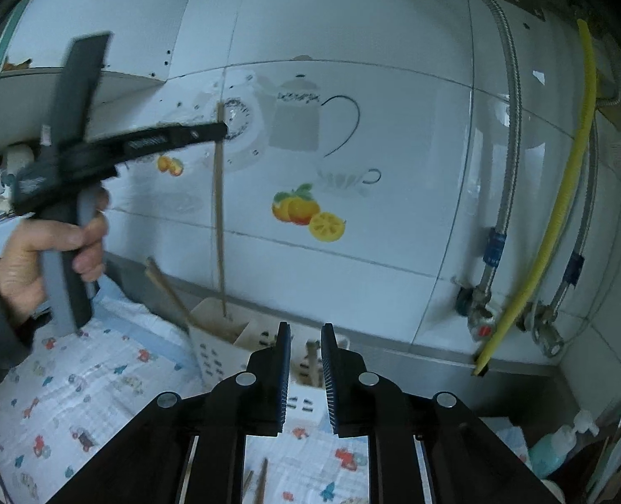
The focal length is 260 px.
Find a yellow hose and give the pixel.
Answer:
(571, 182)

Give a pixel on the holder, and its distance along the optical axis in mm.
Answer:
[216, 353], 278 mm

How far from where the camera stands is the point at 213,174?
34.4 centimetres

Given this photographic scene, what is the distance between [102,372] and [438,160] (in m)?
0.593

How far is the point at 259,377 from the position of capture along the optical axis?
0.246 ft

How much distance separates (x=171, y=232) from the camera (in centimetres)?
39.9

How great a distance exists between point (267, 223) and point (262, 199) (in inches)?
1.35

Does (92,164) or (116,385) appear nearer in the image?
(92,164)

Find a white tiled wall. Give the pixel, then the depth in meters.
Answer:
[386, 254], 0.313 meters

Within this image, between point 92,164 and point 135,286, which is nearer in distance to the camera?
point 92,164

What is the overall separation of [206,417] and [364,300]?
0.999 feet

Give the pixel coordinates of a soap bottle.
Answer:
(554,446)

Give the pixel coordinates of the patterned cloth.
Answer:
(73, 407)

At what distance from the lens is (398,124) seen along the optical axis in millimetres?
262

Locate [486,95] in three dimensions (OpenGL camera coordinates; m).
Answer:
(0.215, 0.194, -0.214)

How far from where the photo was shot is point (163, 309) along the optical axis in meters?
0.436

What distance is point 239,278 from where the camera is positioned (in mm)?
386

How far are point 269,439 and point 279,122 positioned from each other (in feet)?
1.368

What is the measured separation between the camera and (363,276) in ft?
1.085

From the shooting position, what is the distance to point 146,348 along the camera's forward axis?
380mm

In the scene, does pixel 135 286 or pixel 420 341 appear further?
pixel 135 286

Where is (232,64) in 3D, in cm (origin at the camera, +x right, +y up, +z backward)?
(-10.8, 27.1, -28.3)
